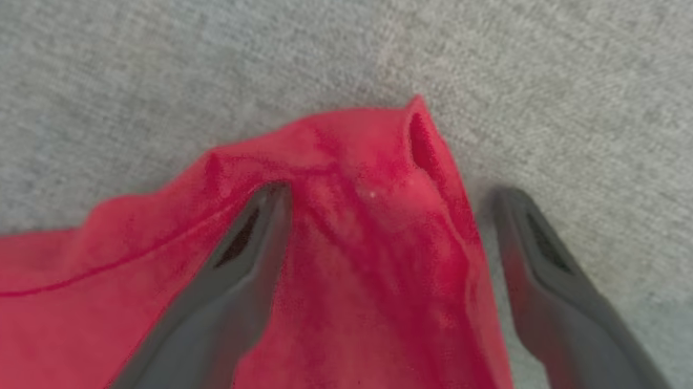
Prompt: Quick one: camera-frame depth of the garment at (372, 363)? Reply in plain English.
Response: 103 millimetres.

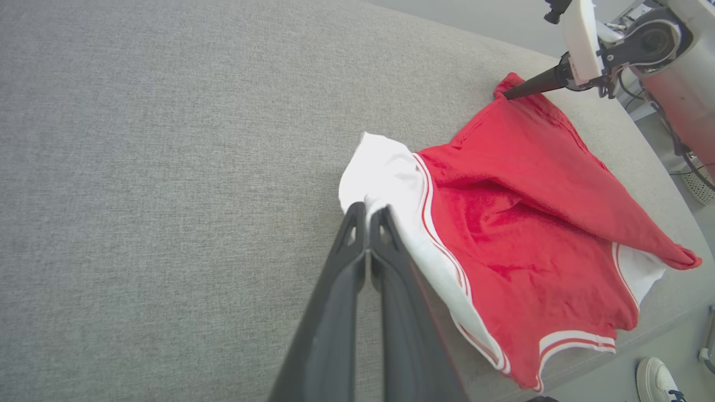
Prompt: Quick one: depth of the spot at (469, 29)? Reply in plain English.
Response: 660 millimetres.

